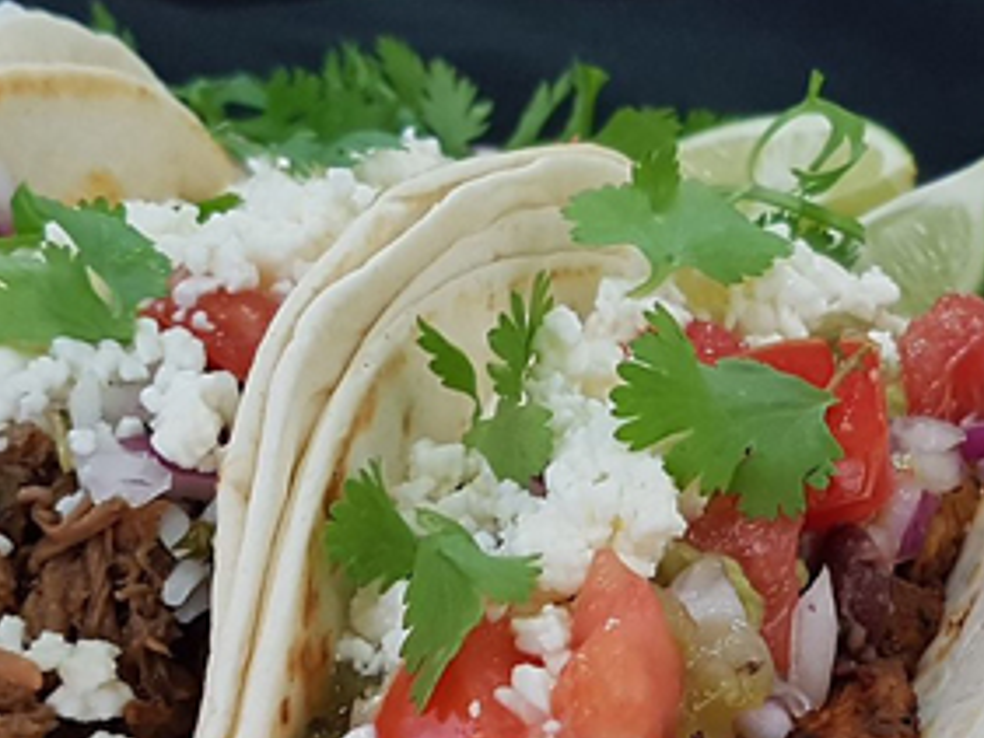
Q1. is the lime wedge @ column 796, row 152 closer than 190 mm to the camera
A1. Nope

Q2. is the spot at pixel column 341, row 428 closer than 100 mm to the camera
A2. Nope

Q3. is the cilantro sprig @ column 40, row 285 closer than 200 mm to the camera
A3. Nope

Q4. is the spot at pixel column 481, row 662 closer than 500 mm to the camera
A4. Yep

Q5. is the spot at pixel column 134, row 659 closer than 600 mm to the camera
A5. Yep

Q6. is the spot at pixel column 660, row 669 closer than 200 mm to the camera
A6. Nope

